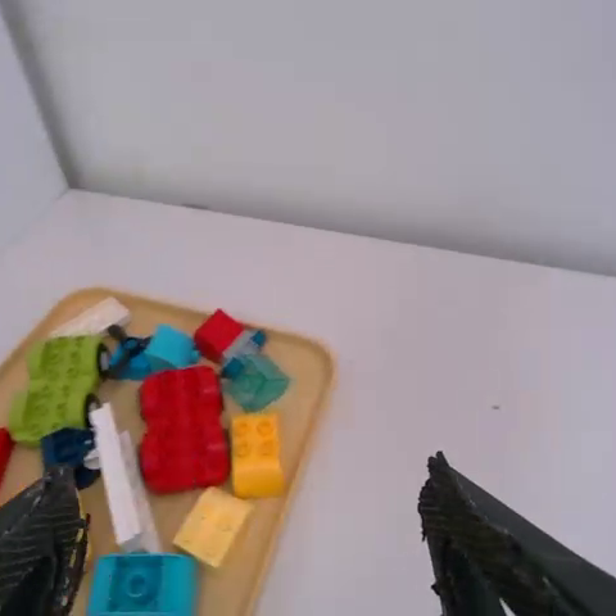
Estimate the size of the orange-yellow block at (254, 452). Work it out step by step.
Physical size: about 5.8 cm
Endpoints: (251, 414), (259, 498)
Size in the image = sqrt((259 - 251)^2 + (498 - 414)^2) = 84 px
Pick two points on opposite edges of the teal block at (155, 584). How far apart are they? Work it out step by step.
Physical size: about 6.1 cm
Endpoints: (91, 584), (198, 584)
Size in the image = 198 - 91 = 107 px
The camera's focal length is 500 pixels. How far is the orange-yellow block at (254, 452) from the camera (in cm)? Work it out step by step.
Distance from the camera = focal length * physical size / size in the image = 500 * 5.8 / 84 = 34.5 cm
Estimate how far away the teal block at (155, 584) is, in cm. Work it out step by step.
Distance from the camera = focal length * physical size / size in the image = 500 * 6.1 / 107 = 28.5 cm
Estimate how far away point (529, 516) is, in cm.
31.5
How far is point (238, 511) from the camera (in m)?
0.313
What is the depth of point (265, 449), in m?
0.338
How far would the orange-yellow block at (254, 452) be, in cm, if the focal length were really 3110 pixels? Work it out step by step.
Distance from the camera = focal length * physical size / size in the image = 3110 * 5.8 / 84 = 214.7 cm
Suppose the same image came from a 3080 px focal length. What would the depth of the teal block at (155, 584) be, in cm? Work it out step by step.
Distance from the camera = focal length * physical size / size in the image = 3080 * 6.1 / 107 = 175.6 cm
